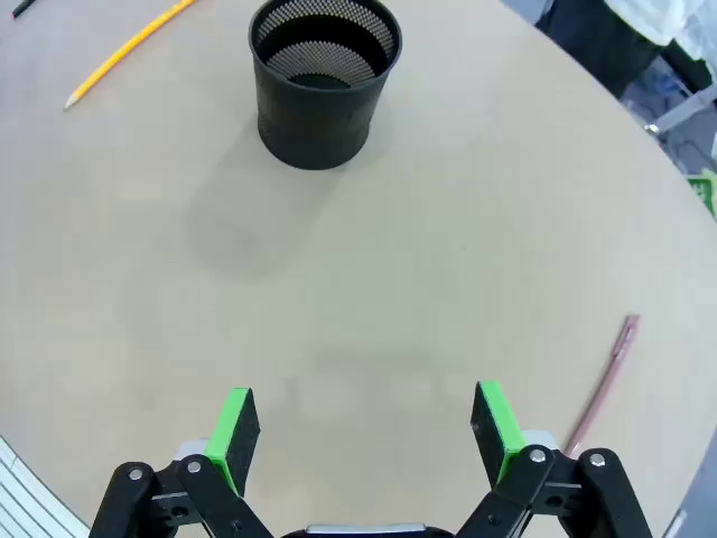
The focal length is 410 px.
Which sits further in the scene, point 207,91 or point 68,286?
point 207,91

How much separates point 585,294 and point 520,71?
0.210 m

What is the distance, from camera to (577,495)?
0.087 m

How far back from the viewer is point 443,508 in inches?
10.16

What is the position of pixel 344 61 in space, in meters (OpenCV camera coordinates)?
(-0.010, -0.153, 0.258)

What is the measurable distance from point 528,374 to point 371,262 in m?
0.145

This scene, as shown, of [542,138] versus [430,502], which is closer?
[430,502]

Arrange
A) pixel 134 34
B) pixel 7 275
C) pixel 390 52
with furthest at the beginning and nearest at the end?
1. pixel 134 34
2. pixel 7 275
3. pixel 390 52

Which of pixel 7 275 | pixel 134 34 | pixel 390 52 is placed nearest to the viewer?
pixel 390 52

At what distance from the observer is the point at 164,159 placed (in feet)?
0.870

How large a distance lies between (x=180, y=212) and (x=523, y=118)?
287mm

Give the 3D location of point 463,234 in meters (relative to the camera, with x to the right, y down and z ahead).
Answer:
(0.077, -0.032, 0.290)

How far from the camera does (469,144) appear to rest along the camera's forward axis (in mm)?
302

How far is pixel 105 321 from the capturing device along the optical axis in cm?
24.3

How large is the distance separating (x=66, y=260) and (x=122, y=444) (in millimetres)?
137

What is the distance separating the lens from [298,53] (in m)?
0.250

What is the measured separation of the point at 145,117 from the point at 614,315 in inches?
16.37

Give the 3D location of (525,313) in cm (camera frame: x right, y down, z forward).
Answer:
(12.6, 2.5, 28.8)

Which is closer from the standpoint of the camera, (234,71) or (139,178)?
(139,178)

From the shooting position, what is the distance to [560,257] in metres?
0.300

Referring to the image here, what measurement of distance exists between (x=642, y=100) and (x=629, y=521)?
2189 mm

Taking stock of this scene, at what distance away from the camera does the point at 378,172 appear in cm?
28.7

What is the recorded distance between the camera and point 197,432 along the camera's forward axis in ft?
0.796
